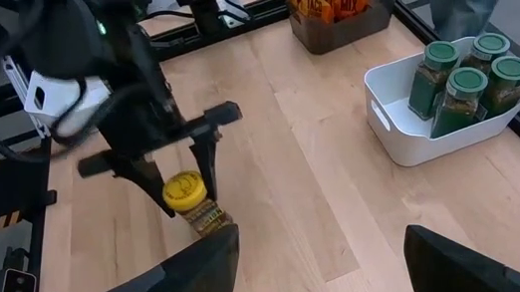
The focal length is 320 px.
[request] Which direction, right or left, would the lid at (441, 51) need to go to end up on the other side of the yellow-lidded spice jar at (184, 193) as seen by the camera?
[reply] left
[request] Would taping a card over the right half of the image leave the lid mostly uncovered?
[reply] no
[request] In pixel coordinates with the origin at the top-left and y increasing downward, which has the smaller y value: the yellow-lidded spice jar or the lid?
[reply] the lid
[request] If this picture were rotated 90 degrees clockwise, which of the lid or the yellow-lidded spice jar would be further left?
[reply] the yellow-lidded spice jar
